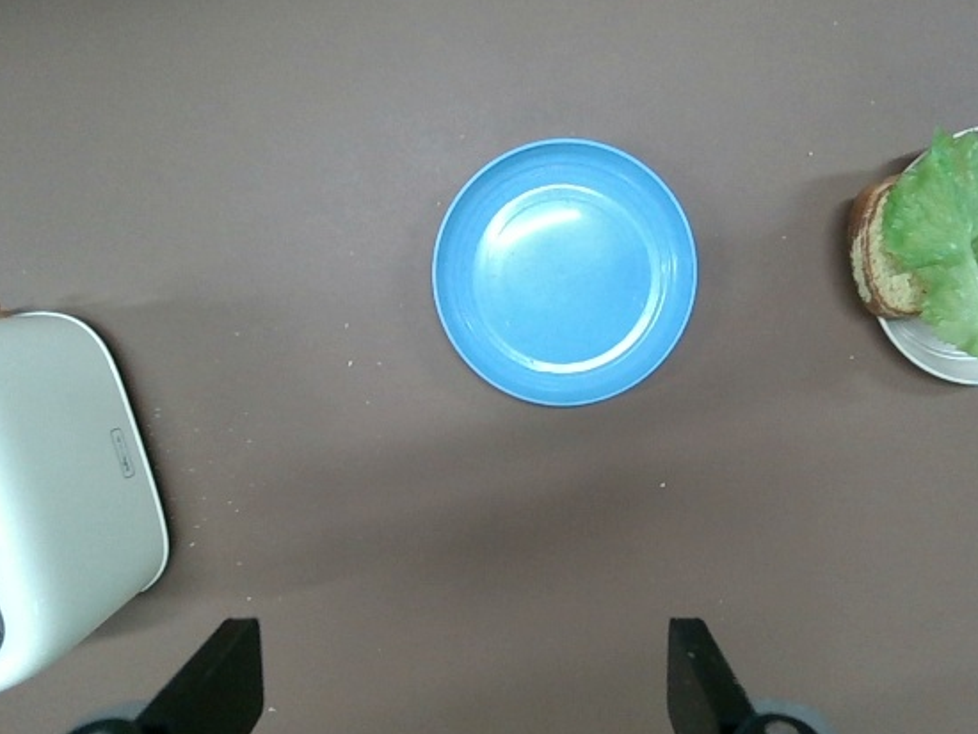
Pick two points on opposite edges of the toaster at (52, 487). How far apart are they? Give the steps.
True size ≈ 23.9 cm
Edges: (52, 313), (52, 662)
Size in pixels = 662 − 313 = 349 px
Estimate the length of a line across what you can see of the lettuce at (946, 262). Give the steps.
True size ≈ 14.3 cm
Edges: (940, 336), (958, 138)
Size in pixels = √((958 − 940)² + (336 − 138)²) = 199 px
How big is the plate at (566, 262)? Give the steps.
True size ≈ 19.8 cm
Edges: (505, 391), (624, 153)
Size in pixels = √((624 − 505)² + (391 − 153)²) = 266 px
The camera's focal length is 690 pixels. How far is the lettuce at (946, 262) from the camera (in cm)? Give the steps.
Distance from the camera = focal length × true size / size in pixels = 690 × 14.3 / 199 = 49.6 cm
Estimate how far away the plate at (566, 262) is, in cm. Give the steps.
Distance from the camera = focal length × true size / size in pixels = 690 × 19.8 / 266 = 51.4 cm
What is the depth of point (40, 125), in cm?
51.3
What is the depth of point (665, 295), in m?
0.53
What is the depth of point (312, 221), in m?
0.53
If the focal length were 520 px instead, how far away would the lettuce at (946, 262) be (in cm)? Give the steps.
Distance from the camera = focal length × true size / size in pixels = 520 × 14.3 / 199 = 37.4 cm
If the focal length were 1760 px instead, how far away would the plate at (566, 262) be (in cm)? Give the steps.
Distance from the camera = focal length × true size / size in pixels = 1760 × 19.8 / 266 = 131.0 cm
